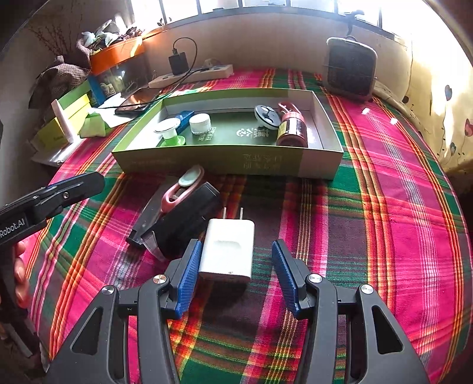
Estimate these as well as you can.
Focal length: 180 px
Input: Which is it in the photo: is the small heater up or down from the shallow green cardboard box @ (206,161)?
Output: Up.
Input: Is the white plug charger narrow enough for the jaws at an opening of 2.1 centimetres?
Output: Nope.
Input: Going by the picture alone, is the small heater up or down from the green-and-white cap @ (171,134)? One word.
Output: Up.
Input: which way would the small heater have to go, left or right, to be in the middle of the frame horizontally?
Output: Left.
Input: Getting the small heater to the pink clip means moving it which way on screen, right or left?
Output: Left.
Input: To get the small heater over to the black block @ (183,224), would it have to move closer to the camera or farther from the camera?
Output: Closer.
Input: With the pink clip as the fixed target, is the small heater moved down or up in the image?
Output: Down.
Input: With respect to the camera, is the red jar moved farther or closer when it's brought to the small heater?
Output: Farther.
